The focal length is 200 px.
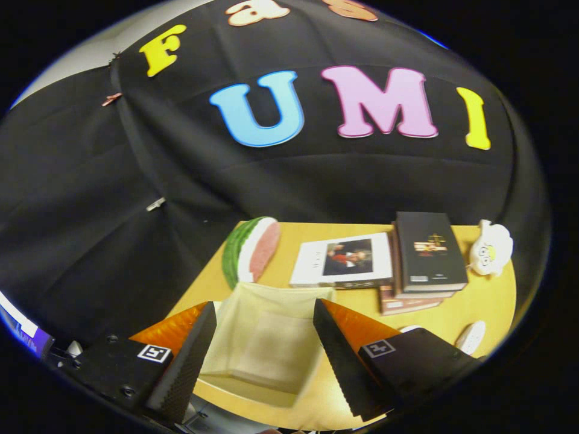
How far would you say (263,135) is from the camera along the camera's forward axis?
2.347 feet

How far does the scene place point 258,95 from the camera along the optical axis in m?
0.60

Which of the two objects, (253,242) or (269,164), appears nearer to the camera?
(253,242)

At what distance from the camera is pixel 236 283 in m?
0.54

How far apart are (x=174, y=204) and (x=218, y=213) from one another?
0.930 feet

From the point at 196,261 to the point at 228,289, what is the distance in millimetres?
691

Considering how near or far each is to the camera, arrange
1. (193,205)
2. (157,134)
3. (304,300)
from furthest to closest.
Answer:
(193,205) → (157,134) → (304,300)

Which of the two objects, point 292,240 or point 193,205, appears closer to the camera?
point 292,240

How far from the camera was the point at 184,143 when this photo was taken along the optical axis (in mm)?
767

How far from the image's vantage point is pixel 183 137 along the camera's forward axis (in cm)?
75.0

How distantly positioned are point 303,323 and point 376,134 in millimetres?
719

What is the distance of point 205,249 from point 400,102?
133.9cm

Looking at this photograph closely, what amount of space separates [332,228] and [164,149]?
915 mm

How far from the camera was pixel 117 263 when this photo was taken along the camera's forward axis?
2.201 feet

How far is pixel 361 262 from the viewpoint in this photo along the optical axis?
49.7 cm

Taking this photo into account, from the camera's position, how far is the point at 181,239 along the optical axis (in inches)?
42.20

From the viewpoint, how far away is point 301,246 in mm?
724

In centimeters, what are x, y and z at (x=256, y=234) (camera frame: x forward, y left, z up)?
(62.4, 10.6, -6.5)

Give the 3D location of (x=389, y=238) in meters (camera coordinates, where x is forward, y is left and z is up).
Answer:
(0.558, -0.312, -0.072)

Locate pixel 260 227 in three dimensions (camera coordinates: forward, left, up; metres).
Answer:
(0.652, 0.097, -0.040)

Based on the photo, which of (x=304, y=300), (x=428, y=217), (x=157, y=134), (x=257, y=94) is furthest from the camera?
(x=157, y=134)

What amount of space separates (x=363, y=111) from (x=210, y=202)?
866 millimetres

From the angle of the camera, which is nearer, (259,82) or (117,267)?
(259,82)
